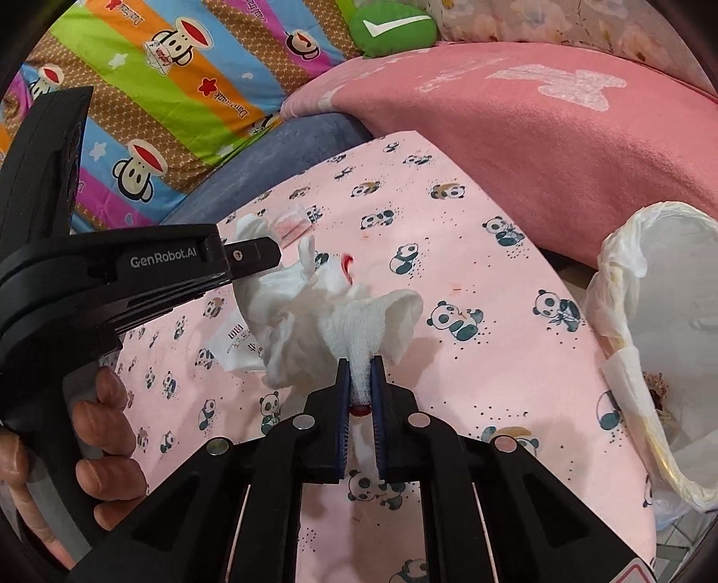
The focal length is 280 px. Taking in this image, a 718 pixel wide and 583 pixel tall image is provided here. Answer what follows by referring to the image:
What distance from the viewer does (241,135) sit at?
797 mm

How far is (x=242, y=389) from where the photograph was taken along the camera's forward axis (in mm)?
214

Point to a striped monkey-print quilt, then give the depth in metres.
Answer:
[179, 98], 0.559 metres

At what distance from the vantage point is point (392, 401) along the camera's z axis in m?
0.09

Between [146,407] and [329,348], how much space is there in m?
0.31

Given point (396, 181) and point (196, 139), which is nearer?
point (396, 181)

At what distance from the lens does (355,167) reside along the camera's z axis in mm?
352

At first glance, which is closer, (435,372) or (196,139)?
(435,372)

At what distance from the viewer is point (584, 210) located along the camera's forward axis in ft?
0.85

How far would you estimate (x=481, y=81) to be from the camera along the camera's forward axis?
0.30 metres

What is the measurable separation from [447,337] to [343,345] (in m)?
0.07

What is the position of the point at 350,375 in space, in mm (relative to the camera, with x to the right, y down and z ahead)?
(-4, 30, 111)

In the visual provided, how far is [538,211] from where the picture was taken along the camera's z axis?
335 millimetres

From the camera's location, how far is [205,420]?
0.21 m

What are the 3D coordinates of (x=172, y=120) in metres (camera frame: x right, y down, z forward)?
(-0.605, -0.582, 0.592)

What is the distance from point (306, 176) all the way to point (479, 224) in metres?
0.30

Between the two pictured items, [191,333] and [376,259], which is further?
[191,333]

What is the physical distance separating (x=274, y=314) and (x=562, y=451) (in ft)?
0.57
